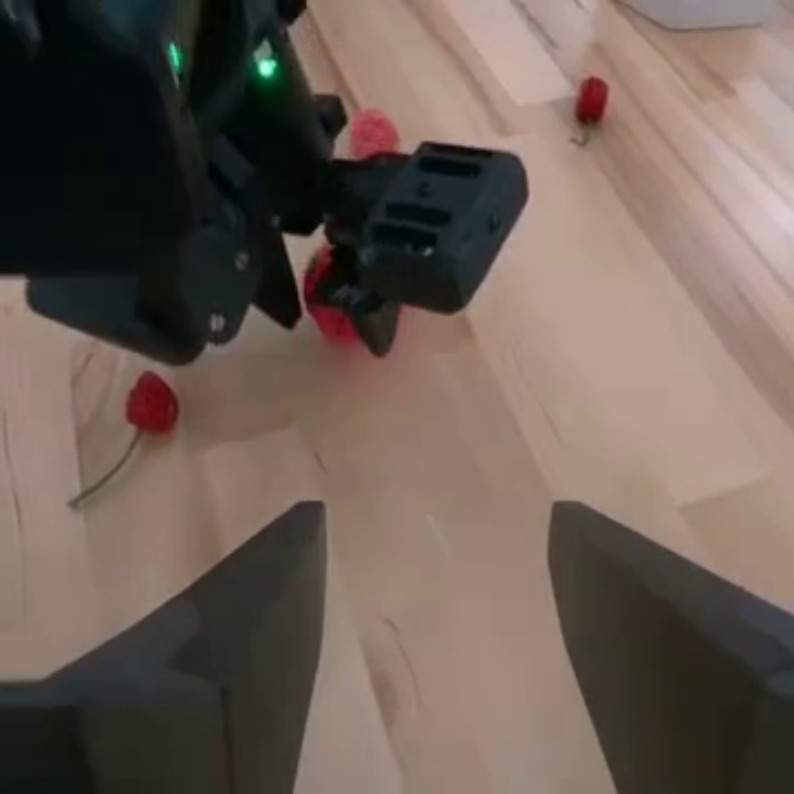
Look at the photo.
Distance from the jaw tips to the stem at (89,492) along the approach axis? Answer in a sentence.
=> Looking down the gripper's axis, the fingertips are behind the stem at (89,492) by 16.9 cm.
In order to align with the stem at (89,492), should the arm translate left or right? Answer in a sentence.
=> To reach the stem at (89,492), the hand has to go left.
